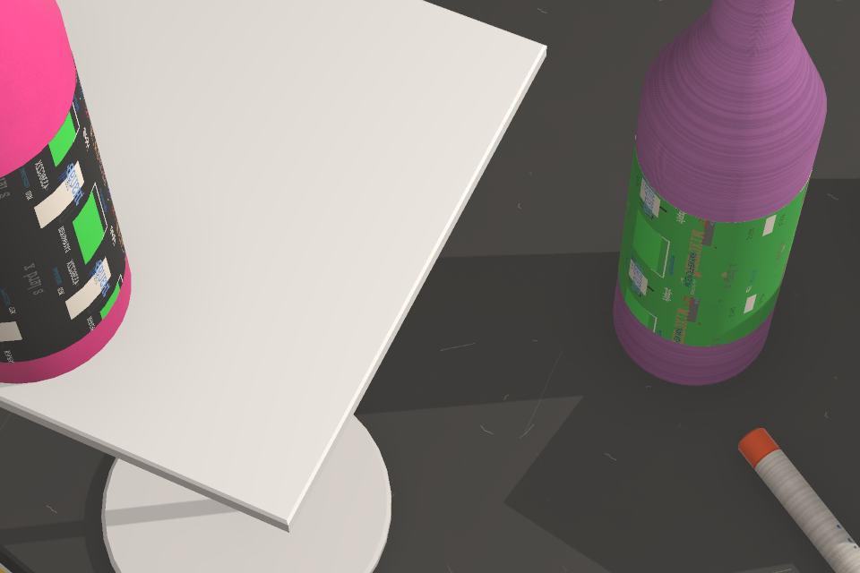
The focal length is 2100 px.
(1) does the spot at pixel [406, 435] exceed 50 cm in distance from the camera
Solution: yes
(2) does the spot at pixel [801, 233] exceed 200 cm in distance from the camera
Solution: no
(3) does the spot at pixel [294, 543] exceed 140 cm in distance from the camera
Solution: no
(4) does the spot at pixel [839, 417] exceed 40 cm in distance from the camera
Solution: yes
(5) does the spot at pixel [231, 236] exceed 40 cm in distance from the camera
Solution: yes
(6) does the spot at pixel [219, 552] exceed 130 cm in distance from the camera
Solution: no
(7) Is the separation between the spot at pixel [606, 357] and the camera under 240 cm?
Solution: yes
